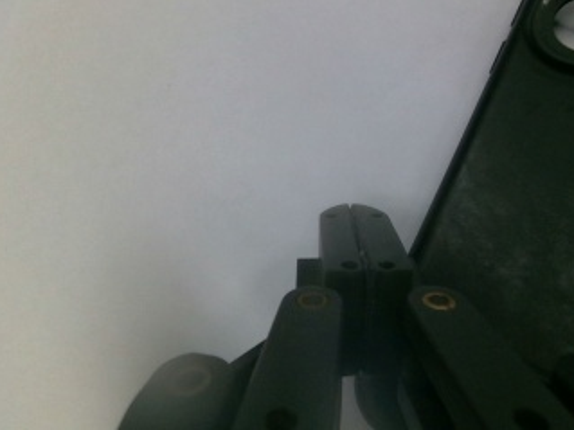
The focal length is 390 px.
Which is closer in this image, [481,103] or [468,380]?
[468,380]

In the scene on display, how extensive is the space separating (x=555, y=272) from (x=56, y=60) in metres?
0.199

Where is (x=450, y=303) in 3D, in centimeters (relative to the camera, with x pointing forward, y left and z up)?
(6.3, -2.7, -1.5)

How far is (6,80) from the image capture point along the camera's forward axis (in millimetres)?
182

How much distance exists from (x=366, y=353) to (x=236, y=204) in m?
0.070

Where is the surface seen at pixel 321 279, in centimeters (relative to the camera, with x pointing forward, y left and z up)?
(8.0, -0.7, -1.3)

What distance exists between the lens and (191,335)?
124 millimetres

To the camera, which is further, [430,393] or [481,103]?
[481,103]

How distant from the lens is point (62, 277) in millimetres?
146

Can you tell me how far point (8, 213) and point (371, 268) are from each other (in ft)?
0.510

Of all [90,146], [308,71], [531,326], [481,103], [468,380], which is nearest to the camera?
[468,380]

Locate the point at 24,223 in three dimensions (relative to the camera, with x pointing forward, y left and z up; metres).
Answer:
(0.158, 0.101, -0.003)

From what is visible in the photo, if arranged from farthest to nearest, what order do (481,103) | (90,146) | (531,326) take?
(90,146)
(481,103)
(531,326)

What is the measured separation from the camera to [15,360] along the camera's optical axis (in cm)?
14.5

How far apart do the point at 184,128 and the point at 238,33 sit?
4.1 cm

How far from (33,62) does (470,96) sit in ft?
0.596

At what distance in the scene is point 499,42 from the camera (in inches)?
4.44

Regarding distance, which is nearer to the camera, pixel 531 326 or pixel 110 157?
pixel 531 326

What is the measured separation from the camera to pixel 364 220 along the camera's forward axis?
0.088m

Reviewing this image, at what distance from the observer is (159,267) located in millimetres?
134

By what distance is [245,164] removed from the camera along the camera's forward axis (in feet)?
0.433

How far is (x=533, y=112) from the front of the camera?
0.089m

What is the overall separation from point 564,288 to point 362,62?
0.088m
